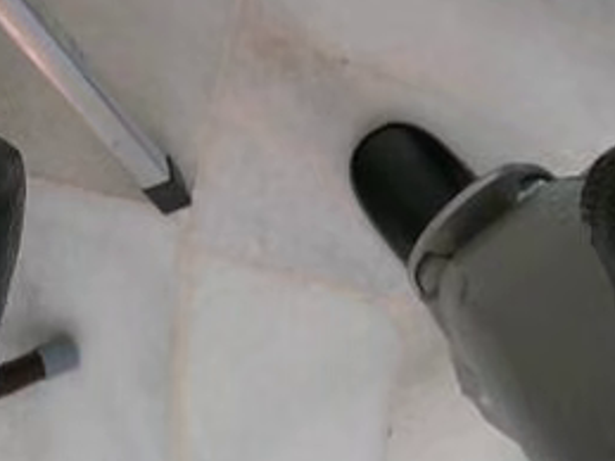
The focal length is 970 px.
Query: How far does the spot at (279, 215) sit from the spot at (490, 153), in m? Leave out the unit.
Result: 0.145
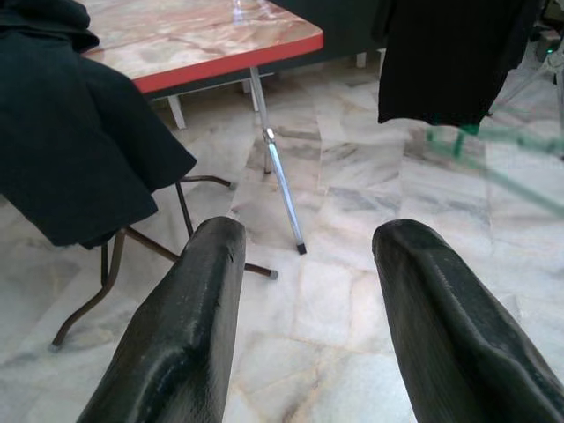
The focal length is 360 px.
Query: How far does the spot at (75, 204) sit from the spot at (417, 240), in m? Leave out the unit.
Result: 0.446
